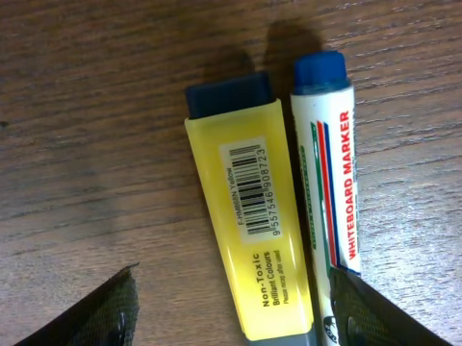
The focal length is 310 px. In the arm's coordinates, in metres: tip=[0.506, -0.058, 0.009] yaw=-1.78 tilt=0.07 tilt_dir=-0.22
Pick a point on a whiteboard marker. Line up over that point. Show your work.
Whiteboard marker: pixel (331, 192)
Going straight down, the gripper lands at: (236, 283)
Offset right in the image ~ 0.026 m
Offset up in the image ~ 0.031 m
Image right, in the arm's axes = (cos(yaw), sin(yaw)) = (cos(-1.78), sin(-1.78)) = (-0.208, -0.978)
Image up, in the arm's axes = (-sin(yaw), cos(yaw)) = (0.978, -0.208)
Move = offset right * image right + offset up * image up = 0.026 * (-0.208, -0.978) + 0.031 * (0.978, -0.208) = (0.025, -0.032) m
Goal = tip + move = (0.506, -0.058) + (0.025, -0.032) = (0.531, -0.090) m
Distance to move = sqrt(0.025**2 + (-0.032)**2) = 0.041 m
Already lined up (within 0.02 m)? 0.041 >= 0.02, so no
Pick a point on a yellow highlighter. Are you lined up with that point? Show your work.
Yellow highlighter: pixel (244, 221)
Going straight down, the gripper lands at: (236, 283)
Offset right in the image ~ 0.002 m
Offset up in the image ~ 0.022 m
Image right, in the arm's axes = (cos(yaw), sin(yaw)) = (cos(-1.78), sin(-1.78)) = (-0.208, -0.978)
Image up, in the arm's axes = (-sin(yaw), cos(yaw)) = (0.978, -0.208)
Move = offset right * image right + offset up * image up = 0.002 * (-0.208, -0.978) + 0.022 * (0.978, -0.208) = (0.021, -0.007) m
Goal = tip + move = (0.506, -0.058) + (0.021, -0.007) = (0.527, -0.065) m
Distance to move = sqrt(0.021**2 + (-0.007)**2) = 0.022 m
Lined up (within 0.02 m)? 0.022 >= 0.02, so no
